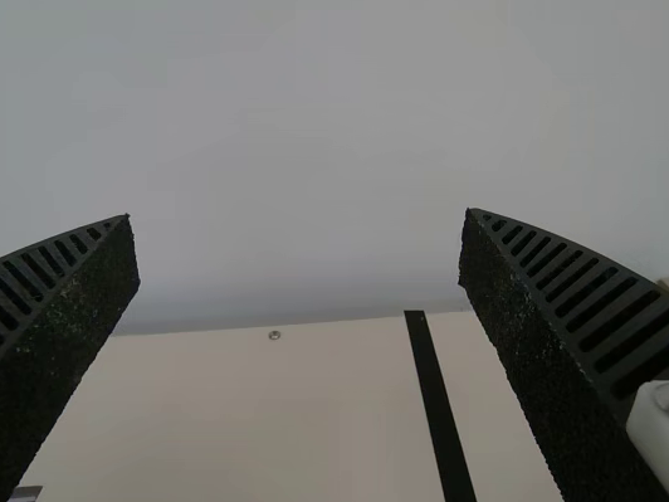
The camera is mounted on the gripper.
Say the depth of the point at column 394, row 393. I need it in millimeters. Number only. 480
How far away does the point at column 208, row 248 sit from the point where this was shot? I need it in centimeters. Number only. 58.8
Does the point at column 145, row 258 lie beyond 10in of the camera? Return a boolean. true
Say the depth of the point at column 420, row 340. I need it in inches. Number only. 21.1
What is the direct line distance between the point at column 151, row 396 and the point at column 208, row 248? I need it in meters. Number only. 0.179
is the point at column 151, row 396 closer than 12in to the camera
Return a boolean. false
